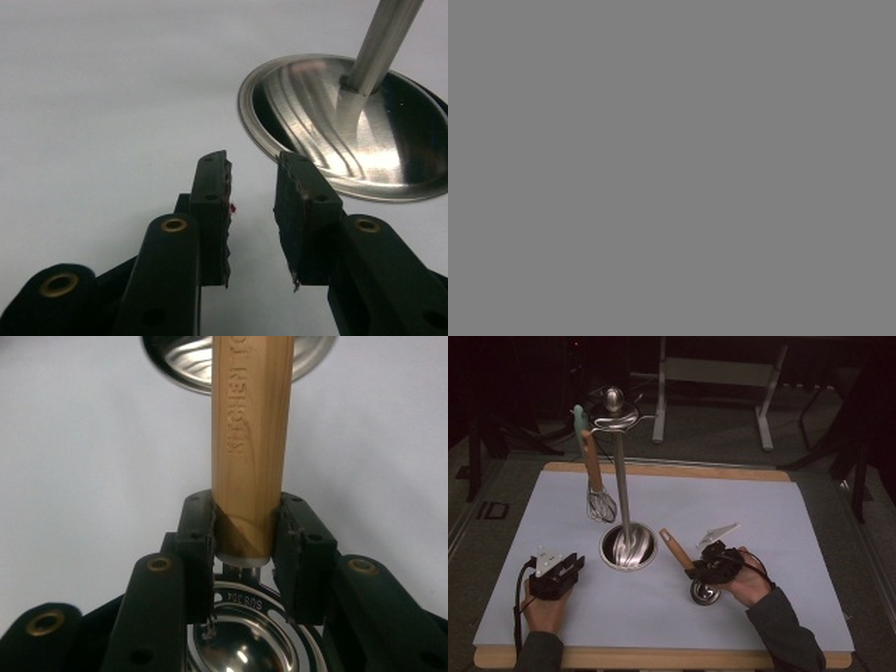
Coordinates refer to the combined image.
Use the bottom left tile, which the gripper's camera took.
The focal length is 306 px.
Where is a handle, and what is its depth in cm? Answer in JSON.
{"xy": [251, 427], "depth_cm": 8.7}
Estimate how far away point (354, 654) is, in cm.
6.1
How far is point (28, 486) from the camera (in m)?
0.20
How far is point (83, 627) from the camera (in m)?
0.06
